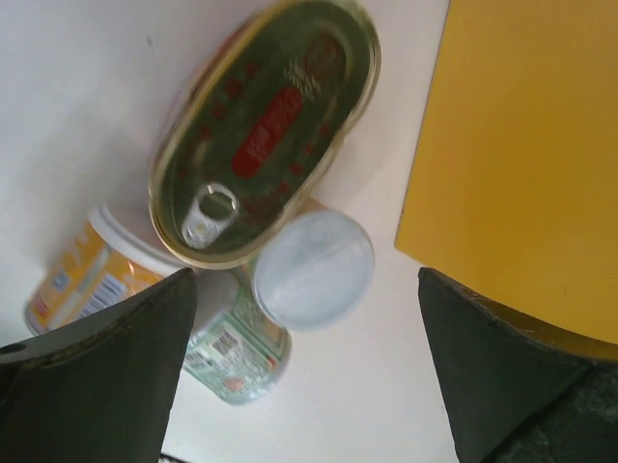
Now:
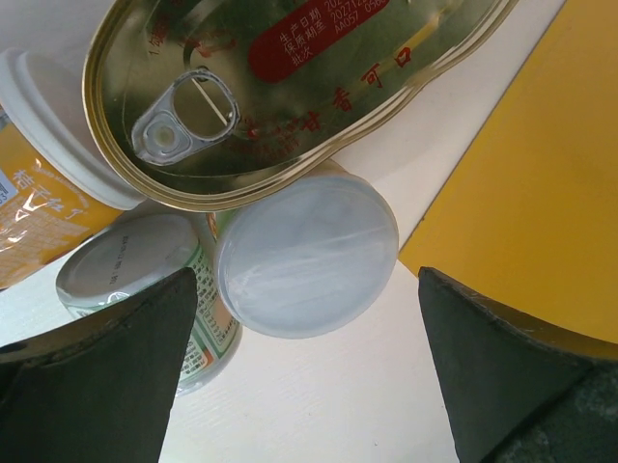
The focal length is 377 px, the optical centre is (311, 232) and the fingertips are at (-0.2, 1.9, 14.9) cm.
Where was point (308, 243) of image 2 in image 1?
[308, 261]
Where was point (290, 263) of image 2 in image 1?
[301, 278]
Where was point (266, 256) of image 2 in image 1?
[284, 278]
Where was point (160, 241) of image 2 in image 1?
[215, 292]
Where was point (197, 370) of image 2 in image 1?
[268, 374]
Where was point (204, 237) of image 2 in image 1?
[242, 280]
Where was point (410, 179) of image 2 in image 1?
[380, 186]
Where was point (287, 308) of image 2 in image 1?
[311, 307]
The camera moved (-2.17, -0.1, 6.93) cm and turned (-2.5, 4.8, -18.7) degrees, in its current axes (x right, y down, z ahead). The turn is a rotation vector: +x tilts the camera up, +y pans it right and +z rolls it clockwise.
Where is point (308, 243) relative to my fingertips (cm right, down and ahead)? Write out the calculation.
Same point in image 1: (308, 261)
Lens distortion: small
With the camera's turn undone = (308, 261) rotated by (2.5, -4.8, 18.7) degrees = (270, 237)
Shift in x = 270 - 308 = -38 px
Pixels from centre = 270 - 311 = -41 px
Depth = (focal length * move right - pixels from centre * move ahead) / shift = (377 * (-2.17) - (-41) * 6.93) / (-38) = (-818.09 - (-284.13)) / (-38) = -533.96 / (-38) = 14.1 cm
Right of the camera = (x - centre x) * depth / focal length = (308 - 311) * 14.1 / 377 = -0.1 cm
Down from the camera = (y - centre y) * depth / focal length = (243 - 232) * 14.1 / 377 = 0.4 cm
Offset = (right, down, depth) - fingertips = (-0.1, 0.4, 14.1) - (-0.2, 1.9, 14.9) = (0.1, -1.5, -0.8) cm
Is that point where the fingertips would close? maybe
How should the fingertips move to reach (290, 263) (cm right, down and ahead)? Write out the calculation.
Same point in image 1: (301, 278)
Lens distortion: small
With the camera's turn undone = (301, 278) rotated by (2.5, -4.8, 18.7) degrees = (258, 251)
Shift in x = 258 - 290 = -32 px
Pixels from centre = 258 - 311 = -53 px
Depth = (focal length * move right - pixels from centre * move ahead) / shift = (377 * (-2.17) - (-53) * 6.93) / (-32) = (-818.09 - (-367.29)) / (-32) = -450.8 / (-32) = 14.1 cm
Right of the camera = (x - centre x) * depth / focal length = (290 - 311) * 14.1 / 377 = -0.8 cm
Down from the camera = (y - centre y) * depth / focal length = (263 - 232) * 14.1 / 377 = 1.2 cm
Offset = (right, down, depth) - fingertips = (-0.8, 1.2, 14.1) - (-0.2, 1.9, 14.9) = (-0.6, -0.7, -0.8) cm
Is that point where the fingertips would close? maybe
